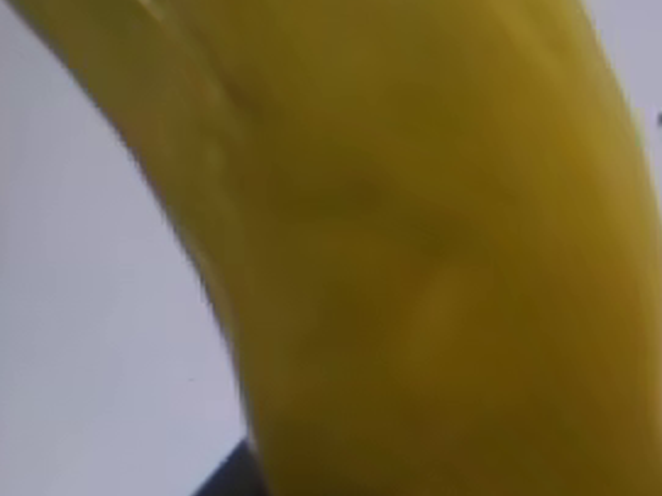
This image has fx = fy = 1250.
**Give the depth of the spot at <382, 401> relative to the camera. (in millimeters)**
~85 mm

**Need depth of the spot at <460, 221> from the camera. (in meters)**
~0.082 m

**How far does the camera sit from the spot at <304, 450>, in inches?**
~3.5 in

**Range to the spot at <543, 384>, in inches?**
~3.3 in

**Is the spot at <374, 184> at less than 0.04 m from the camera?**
nope

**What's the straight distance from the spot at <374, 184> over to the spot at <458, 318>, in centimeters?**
~1.0 cm

